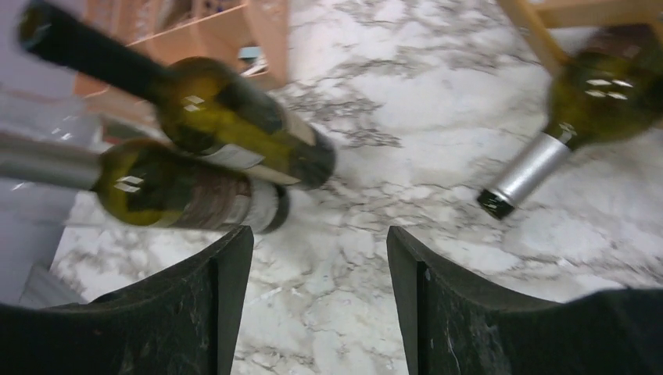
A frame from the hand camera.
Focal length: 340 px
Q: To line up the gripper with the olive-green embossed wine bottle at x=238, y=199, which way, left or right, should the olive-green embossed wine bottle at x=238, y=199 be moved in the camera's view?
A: right
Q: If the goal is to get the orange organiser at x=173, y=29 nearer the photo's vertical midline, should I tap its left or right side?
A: left
